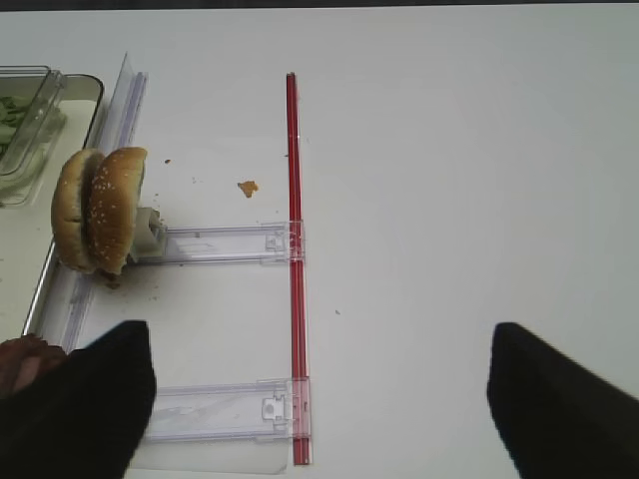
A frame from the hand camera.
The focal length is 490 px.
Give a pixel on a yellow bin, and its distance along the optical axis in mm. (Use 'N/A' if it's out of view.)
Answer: N/A
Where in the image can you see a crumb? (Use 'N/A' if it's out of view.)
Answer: (x=246, y=187)
